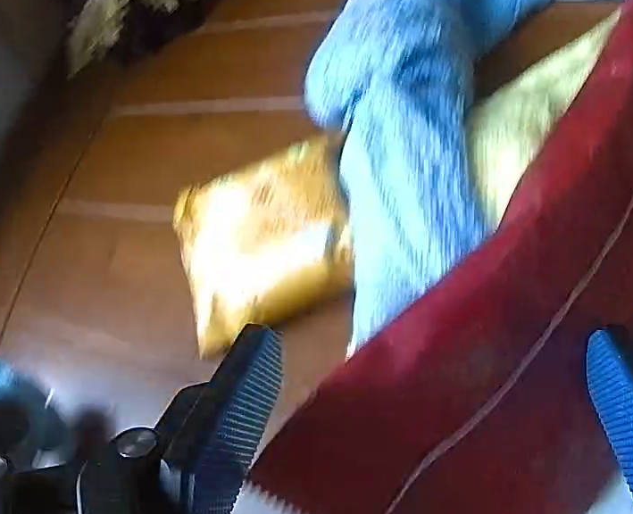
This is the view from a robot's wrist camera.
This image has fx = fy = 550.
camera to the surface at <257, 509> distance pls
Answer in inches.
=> 6.6 in
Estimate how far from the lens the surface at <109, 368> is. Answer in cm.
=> 21.6 cm
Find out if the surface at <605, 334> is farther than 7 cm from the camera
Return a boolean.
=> True
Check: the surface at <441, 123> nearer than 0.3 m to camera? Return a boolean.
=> True
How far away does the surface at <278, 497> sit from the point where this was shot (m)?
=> 0.105 m
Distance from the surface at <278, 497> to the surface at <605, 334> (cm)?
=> 7.5 cm
